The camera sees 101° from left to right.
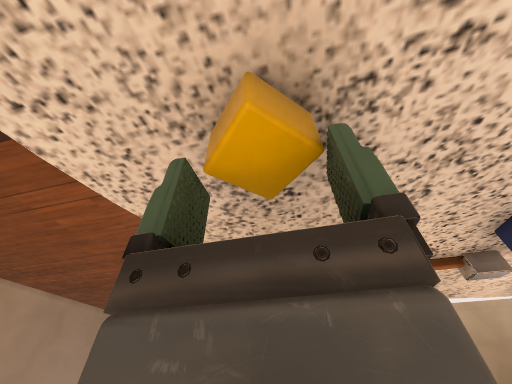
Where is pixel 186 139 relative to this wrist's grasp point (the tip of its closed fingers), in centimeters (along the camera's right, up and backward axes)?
(-5.2, 2.1, -1.9)

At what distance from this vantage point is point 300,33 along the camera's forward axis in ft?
0.343

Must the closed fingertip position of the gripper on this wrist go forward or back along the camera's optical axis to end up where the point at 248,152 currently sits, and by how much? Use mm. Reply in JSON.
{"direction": "back", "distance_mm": 21}

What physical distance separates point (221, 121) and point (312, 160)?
57 mm

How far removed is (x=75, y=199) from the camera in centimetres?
136.7

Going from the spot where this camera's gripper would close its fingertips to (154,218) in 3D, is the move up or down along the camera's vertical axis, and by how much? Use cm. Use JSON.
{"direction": "down", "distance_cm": 2.8}

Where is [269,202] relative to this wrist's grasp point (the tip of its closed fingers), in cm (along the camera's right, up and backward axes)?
(1.1, -2.6, -7.4)

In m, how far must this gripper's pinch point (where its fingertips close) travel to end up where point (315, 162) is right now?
0.059

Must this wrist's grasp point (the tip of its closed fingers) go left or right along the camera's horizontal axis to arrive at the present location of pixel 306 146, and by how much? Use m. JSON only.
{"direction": "right", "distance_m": 0.023}

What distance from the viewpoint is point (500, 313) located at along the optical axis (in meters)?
3.395

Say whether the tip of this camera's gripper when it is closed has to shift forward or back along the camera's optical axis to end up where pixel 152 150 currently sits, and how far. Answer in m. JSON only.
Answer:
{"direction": "forward", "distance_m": 0.025}

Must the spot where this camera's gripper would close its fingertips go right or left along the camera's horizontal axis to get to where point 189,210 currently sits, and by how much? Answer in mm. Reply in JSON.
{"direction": "left", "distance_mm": 39}

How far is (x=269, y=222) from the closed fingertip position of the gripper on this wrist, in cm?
11.3

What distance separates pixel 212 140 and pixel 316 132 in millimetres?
60

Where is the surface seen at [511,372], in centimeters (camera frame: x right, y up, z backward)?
(362.0, -255.7, -297.9)

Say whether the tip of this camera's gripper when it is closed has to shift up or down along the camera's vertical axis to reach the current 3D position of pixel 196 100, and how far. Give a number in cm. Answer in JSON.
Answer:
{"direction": "up", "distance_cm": 4.0}

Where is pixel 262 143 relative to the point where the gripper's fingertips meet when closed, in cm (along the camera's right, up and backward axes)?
(0.1, 0.8, 2.5)

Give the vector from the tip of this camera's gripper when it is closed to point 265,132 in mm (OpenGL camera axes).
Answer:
(2, 13, 30)

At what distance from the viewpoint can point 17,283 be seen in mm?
2463

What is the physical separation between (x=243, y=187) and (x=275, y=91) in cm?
5.8
